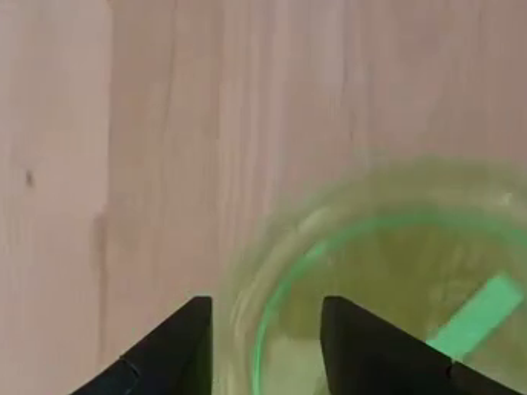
<question>need to line up on the lime plate at x=448, y=328, how much each way
No need to be exact. Spell it out.</question>
<answer>sixty-eight millimetres right, thirty-one millimetres down</answer>
<question>Approach-axis distance from fingertips to the lime plate at x=448, y=328, please. No need to be exact. Spell it out.</question>
<answer>fifty-four millimetres</answer>
